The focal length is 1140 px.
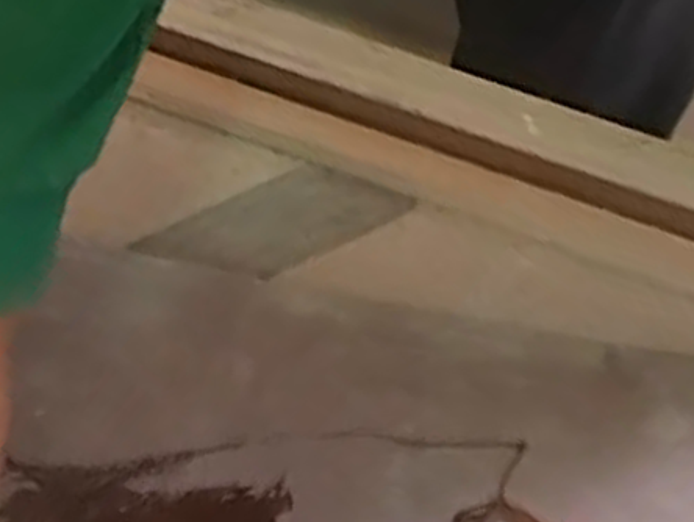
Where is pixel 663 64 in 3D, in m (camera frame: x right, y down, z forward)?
(0.192, -0.119, 0.727)

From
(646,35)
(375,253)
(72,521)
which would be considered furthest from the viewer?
(646,35)

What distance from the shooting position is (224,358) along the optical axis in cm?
53.5

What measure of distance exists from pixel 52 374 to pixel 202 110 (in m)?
0.172

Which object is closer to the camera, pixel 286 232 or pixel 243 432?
pixel 243 432

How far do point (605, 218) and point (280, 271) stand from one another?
0.173 metres

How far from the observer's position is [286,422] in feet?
1.740

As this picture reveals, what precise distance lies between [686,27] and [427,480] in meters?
0.351

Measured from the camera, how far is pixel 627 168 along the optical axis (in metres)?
0.588

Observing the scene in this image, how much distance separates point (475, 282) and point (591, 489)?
0.122 m

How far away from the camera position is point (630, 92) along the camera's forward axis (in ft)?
2.375

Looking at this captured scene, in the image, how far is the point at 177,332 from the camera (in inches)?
21.11

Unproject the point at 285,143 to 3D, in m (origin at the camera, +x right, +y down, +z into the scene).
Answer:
(-0.033, -0.063, 0.615)

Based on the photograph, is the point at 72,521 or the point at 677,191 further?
the point at 677,191

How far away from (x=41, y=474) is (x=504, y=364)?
23.2 cm

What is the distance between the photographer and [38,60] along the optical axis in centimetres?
34.0

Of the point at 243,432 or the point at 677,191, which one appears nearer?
the point at 243,432

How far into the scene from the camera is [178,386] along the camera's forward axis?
52.5 cm

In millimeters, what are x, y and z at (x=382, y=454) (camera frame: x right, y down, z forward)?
(17, 91, 532)

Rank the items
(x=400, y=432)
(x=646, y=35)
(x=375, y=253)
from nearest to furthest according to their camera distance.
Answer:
(x=400, y=432) → (x=375, y=253) → (x=646, y=35)

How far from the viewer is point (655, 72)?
729 millimetres

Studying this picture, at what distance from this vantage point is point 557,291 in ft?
1.951

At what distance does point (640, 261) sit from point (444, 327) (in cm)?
10.9
